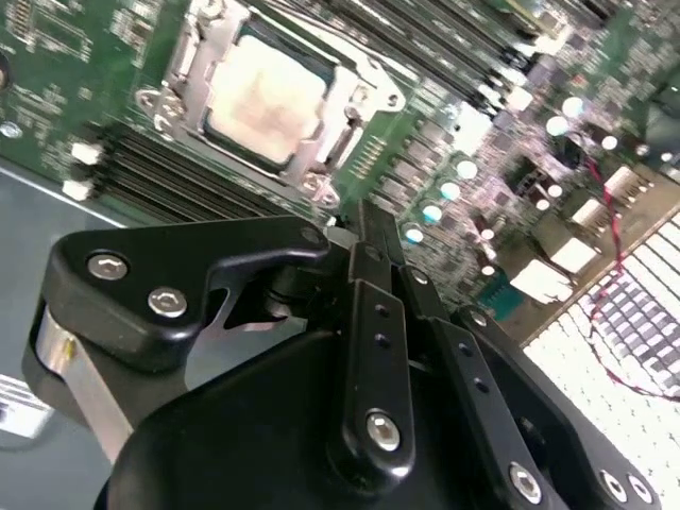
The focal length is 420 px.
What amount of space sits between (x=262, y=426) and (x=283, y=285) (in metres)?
0.049

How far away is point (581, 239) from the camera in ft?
0.615

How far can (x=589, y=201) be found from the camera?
19.0 cm

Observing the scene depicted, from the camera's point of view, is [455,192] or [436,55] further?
[455,192]

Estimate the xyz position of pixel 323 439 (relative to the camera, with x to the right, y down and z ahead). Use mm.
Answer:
(-2, 29, 65)

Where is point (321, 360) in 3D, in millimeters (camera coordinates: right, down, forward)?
(-3, 20, 80)

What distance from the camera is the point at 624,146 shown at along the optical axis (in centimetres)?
18.6

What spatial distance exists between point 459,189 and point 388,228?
7.5 centimetres

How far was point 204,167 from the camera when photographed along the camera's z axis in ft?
0.664

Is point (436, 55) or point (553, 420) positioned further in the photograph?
point (436, 55)

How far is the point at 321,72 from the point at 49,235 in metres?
0.148

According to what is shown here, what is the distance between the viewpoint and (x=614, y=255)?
7.23 inches

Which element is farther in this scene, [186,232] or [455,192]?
[455,192]

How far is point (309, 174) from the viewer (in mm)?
197

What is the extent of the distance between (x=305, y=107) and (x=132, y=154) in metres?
0.086

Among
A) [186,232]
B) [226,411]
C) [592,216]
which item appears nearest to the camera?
[226,411]

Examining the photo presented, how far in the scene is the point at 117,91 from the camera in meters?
0.186

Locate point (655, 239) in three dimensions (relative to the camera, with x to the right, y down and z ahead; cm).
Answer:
(13.0, -0.5, 17.0)

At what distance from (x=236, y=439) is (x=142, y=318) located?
2.4cm

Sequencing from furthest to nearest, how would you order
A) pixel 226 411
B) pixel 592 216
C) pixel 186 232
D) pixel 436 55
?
pixel 592 216 → pixel 436 55 → pixel 186 232 → pixel 226 411

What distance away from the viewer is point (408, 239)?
21.2cm

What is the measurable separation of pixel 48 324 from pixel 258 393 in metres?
0.040

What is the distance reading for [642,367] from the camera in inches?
5.99
